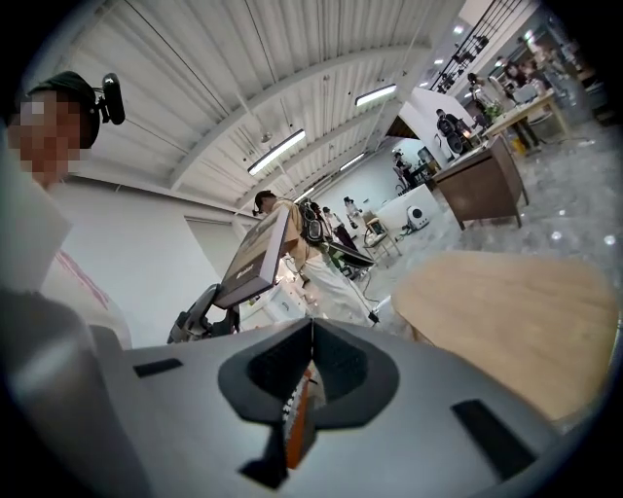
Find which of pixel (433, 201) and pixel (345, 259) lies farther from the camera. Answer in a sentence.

My answer is pixel (433, 201).

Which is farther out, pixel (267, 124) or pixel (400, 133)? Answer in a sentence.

That would be pixel (400, 133).

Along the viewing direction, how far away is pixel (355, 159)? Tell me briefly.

Looks like 3.94 m.

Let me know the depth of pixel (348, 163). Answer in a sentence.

Its depth is about 3.96 m.

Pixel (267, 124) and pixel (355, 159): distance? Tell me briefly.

Around 3.09 m, point to point.

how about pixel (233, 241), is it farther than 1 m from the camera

Yes

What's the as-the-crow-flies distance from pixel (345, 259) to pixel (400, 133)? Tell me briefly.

About 5.41 m apart.

